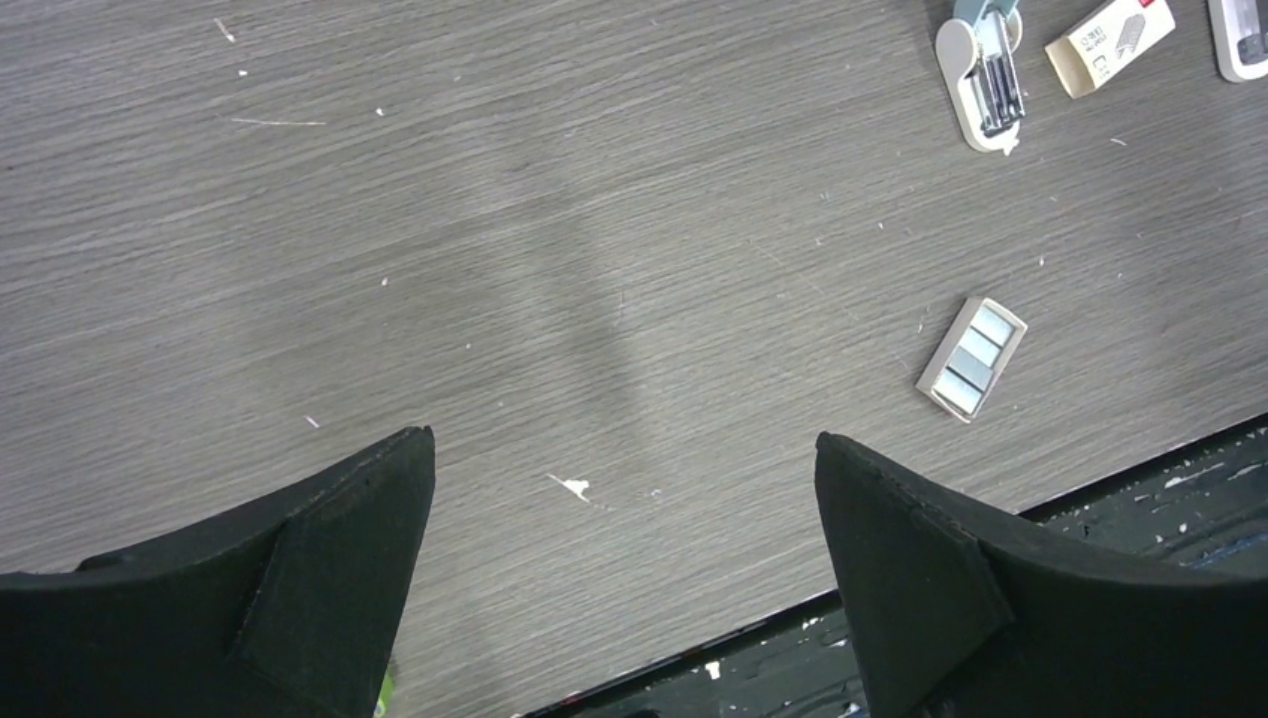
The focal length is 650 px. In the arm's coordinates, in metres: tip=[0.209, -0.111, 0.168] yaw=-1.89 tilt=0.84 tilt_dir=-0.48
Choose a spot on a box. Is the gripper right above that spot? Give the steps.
Box: pixel (1089, 71)
Going straight down, the gripper lands at: (569, 386)
Gap right in the picture ≈ 0.253 m
Gap up in the picture ≈ 0.153 m
Picture right, in the arm's axes = (cos(yaw), sin(yaw)) = (cos(-1.89), sin(-1.89)) = (-0.314, -0.949)
Picture up, in the arm's axes = (-sin(yaw), cos(yaw)) = (0.949, -0.314)
Move = gap right * picture right + gap up * picture up = 0.253 * (-0.314, -0.949) + 0.153 * (0.949, -0.314) = (0.066, -0.288) m
New position = tip + move = (0.209, -0.111) + (0.066, -0.288) = (0.275, -0.399) m
Length of the move = sqrt(0.066^2 + (-0.288)^2) = 0.295 m
Lined up (within 0.02 m)? 0.295 >= 0.02, so no
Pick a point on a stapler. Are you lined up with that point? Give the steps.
Stapler: pixel (980, 36)
Going straight down, the gripper lands at: (569, 386)
Gap right in the picture ≈ 0.189 m
Gap up in the picture ≈ 0.162 m
Picture right, in the arm's axes = (cos(yaw), sin(yaw)) = (cos(-1.89), sin(-1.89)) = (-0.314, -0.949)
Picture up, in the arm's axes = (-sin(yaw), cos(yaw)) = (0.949, -0.314)
Move = gap right * picture right + gap up * picture up = 0.189 * (-0.314, -0.949) + 0.162 * (0.949, -0.314) = (0.094, -0.230) m
New position = tip + move = (0.209, -0.111) + (0.094, -0.230) = (0.303, -0.341) m
Length of the move = sqrt(0.094^2 + (-0.230)^2) = 0.248 m
Lined up (within 0.02 m)? 0.248 >= 0.02, so no
